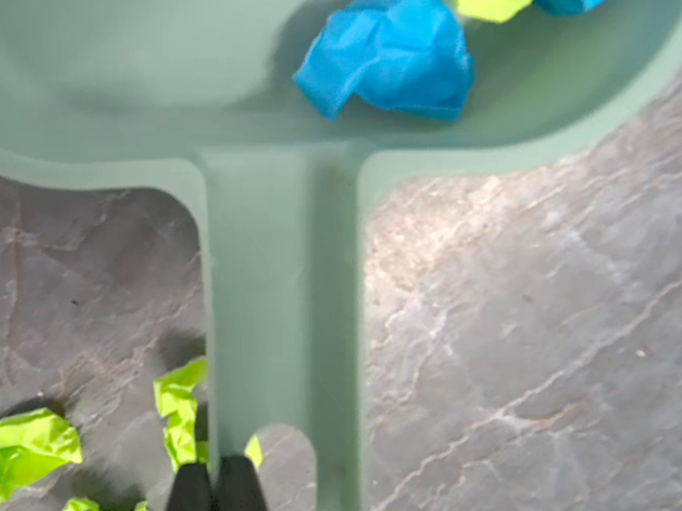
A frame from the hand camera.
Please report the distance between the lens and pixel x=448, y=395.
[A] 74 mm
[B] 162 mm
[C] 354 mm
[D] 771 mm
B
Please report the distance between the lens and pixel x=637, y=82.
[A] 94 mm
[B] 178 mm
A
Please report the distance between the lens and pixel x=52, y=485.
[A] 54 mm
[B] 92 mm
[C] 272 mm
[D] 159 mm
D
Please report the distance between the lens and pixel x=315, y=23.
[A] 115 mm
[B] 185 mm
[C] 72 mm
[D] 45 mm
A
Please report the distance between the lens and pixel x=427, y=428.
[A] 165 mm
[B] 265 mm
A
